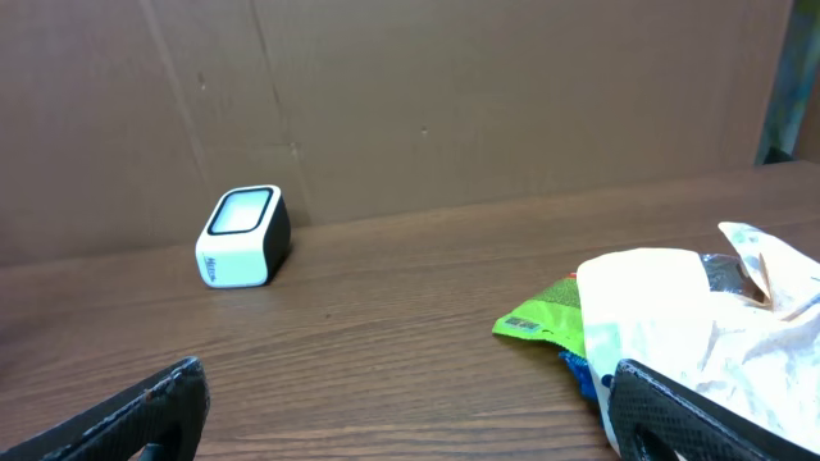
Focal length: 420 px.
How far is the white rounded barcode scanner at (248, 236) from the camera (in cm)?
51.8
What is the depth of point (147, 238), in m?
0.675
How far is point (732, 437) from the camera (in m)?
0.060
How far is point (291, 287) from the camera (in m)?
0.494
